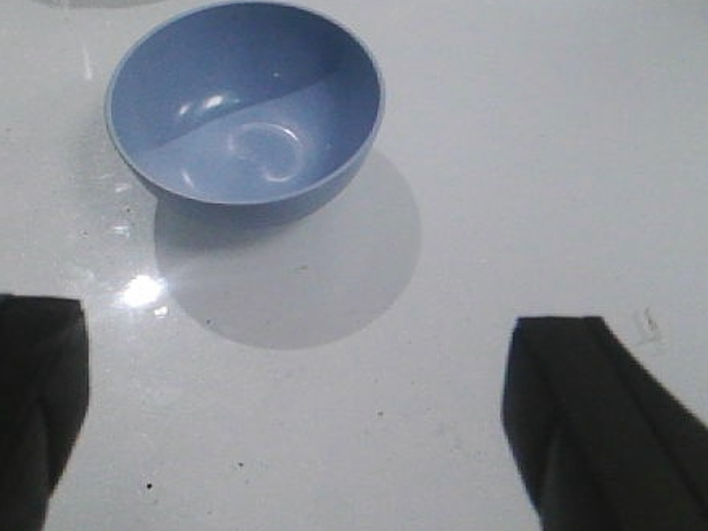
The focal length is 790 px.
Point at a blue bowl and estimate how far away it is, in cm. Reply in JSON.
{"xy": [245, 108], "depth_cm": 44.2}
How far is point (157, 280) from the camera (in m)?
0.386
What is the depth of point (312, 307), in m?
0.375
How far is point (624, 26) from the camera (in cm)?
48.4
